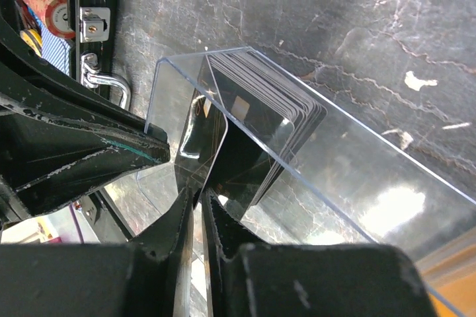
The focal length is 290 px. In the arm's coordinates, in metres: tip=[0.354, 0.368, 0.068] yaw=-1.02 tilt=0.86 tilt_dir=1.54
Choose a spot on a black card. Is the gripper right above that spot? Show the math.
Black card: at (202, 142)
Going straight down, the gripper lands at: (260, 157)
Error right in the picture ≈ -0.003 m
Error up in the picture ≈ 0.025 m
Picture right, in the arm's axes = (cos(yaw), sin(yaw)) = (cos(-1.02), sin(-1.02)) = (0.523, -0.852)
Picture up, in the arm's axes = (-sin(yaw), cos(yaw)) = (0.852, 0.523)
Move = error right × picture right + error up × picture up = -0.003 × (0.523, -0.852) + 0.025 × (0.852, 0.523) = (0.020, 0.016) m
Goal = tip + move = (0.354, 0.368) + (0.020, 0.016) = (0.374, 0.384) m
Length of the move = √(0.020² + 0.016²) = 0.026 m
Lined up (within 0.02 m)? 0.026 ≥ 0.02, so no
